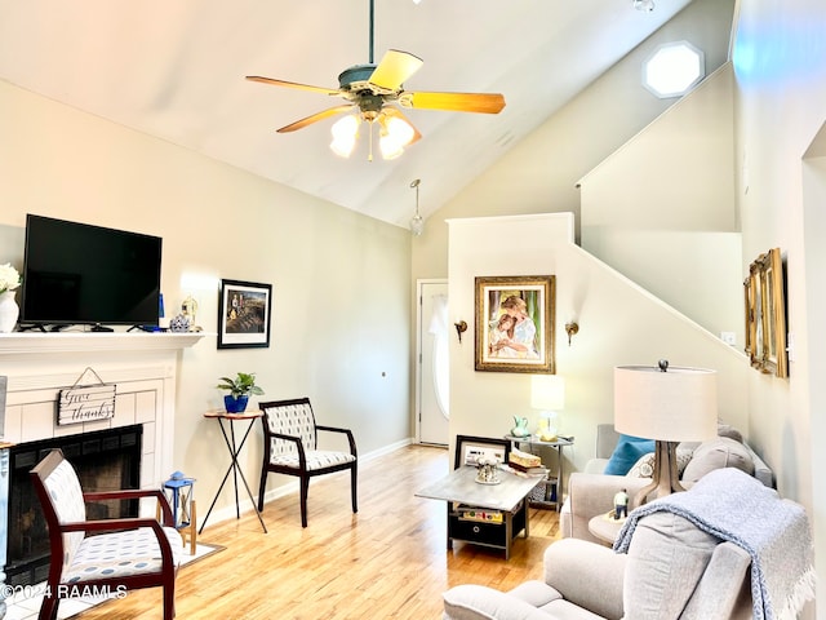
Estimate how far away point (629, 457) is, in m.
3.627
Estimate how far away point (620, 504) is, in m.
2.744
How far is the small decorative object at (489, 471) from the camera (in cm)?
398.2
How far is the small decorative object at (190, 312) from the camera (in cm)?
407.4
